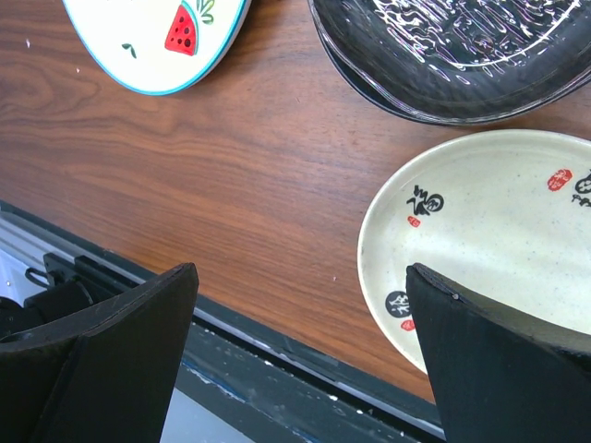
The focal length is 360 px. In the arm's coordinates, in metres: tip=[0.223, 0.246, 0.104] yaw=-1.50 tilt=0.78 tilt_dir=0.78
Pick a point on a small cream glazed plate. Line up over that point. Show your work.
Small cream glazed plate: pixel (489, 208)
Spot straight below the gripper: (370, 224)
Offset right in the image ~ 0.058 m
Offset up in the image ~ 0.015 m
Image right, in the arm's axes = (cos(yaw), sin(yaw)) = (cos(-1.50), sin(-1.50)) = (0.071, -0.997)
Image up, in the arm's axes = (-sin(yaw), cos(yaw)) = (0.997, 0.071)
Move = offset right * image right + offset up * image up = 0.058 * (0.071, -0.997) + 0.015 * (0.997, 0.071) = (0.019, -0.057) m
Goal = tip + move = (0.223, 0.246) + (0.019, -0.057) = (0.242, 0.189) m
Length of the move = sqrt(0.019**2 + (-0.057)**2) = 0.060 m
Lined up to begin with (within 0.02 m)? 0.060 >= 0.02, so no
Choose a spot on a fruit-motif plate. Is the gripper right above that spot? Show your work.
Fruit-motif plate: pixel (157, 46)
Spot straight below the gripper: (370, 224)
Offset right in the image ~ -0.176 m
Offset up in the image ~ 0.108 m
Image right, in the arm's axes = (cos(yaw), sin(yaw)) = (cos(-1.50), sin(-1.50)) = (0.071, -0.997)
Image up, in the arm's axes = (-sin(yaw), cos(yaw)) = (0.997, 0.071)
Move = offset right * image right + offset up * image up = -0.176 * (0.071, -0.997) + 0.108 * (0.997, 0.071) = (0.095, 0.183) m
Goal = tip + move = (0.223, 0.246) + (0.095, 0.183) = (0.318, 0.429) m
Length of the move = sqrt(0.095**2 + 0.183**2) = 0.206 m
Lined up (within 0.02 m)? 0.206 >= 0.02, so no
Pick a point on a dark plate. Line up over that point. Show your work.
Dark plate: pixel (452, 62)
Spot straight below the gripper: (370, 224)
Offset right in the image ~ 0.037 m
Offset up in the image ~ 0.083 m
Image right, in the arm's axes = (cos(yaw), sin(yaw)) = (cos(-1.50), sin(-1.50)) = (0.071, -0.997)
Image up, in the arm's axes = (-sin(yaw), cos(yaw)) = (0.997, 0.071)
Move = offset right * image right + offset up * image up = 0.037 * (0.071, -0.997) + 0.083 * (0.997, 0.071) = (0.085, -0.031) m
Goal = tip + move = (0.223, 0.246) + (0.085, -0.031) = (0.308, 0.215) m
Length of the move = sqrt(0.085**2 + (-0.031)**2) = 0.090 m
Lined up to begin with (within 0.02 m)? 0.090 >= 0.02, so no
